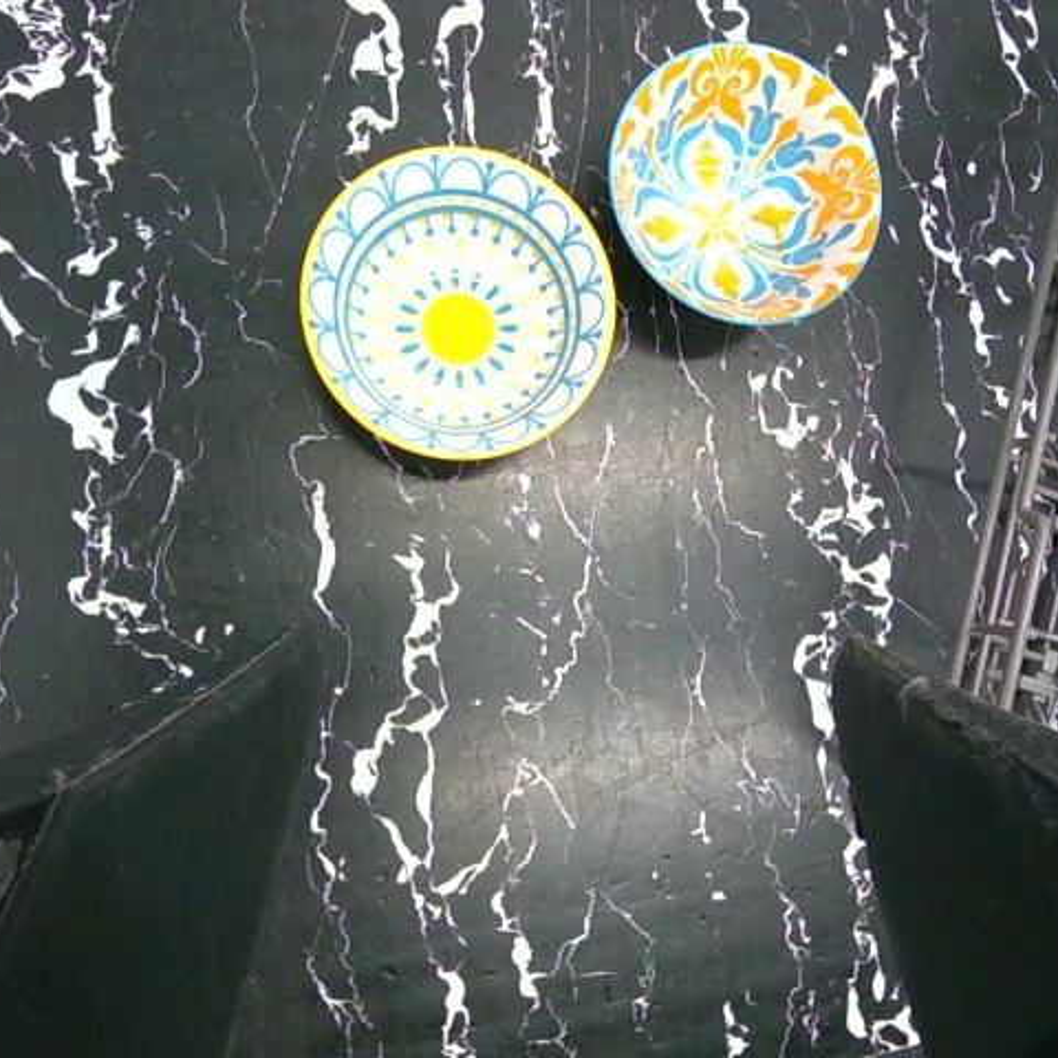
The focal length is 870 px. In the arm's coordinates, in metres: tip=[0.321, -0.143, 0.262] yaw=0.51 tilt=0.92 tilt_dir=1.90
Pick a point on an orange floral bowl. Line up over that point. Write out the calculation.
Orange floral bowl: at (743, 166)
Going straight down, the gripper lands at: (457, 591)
Error right in the picture ≈ 0.130 m
Error up in the picture ≈ 0.200 m
Picture right, in the arm's axes = (cos(yaw), sin(yaw)) = (cos(0.51), sin(0.51)) = (0.873, 0.488)
Picture up, in the arm's axes = (-sin(yaw), cos(yaw)) = (-0.488, 0.873)
Move = error right × picture right + error up × picture up = 0.130 × (0.873, 0.488) + 0.200 × (-0.488, 0.873) = (0.016, 0.238) m
New position = tip + move = (0.321, -0.143) + (0.016, 0.238) = (0.337, 0.095) m
Distance to move = √(0.016² + 0.238²) = 0.239 m
Already lined up (within 0.02 m)? 0.239 ≥ 0.02, so no
